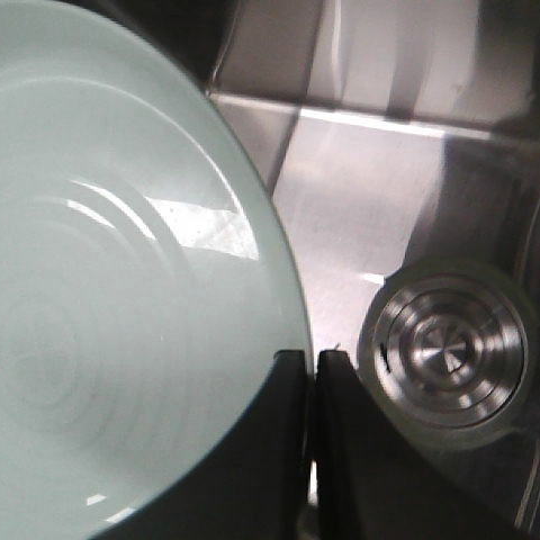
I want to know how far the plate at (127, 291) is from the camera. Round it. 0.15 m.
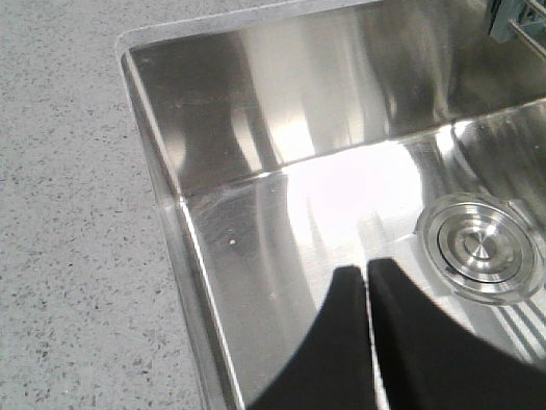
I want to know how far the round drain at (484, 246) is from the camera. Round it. 0.52 m.
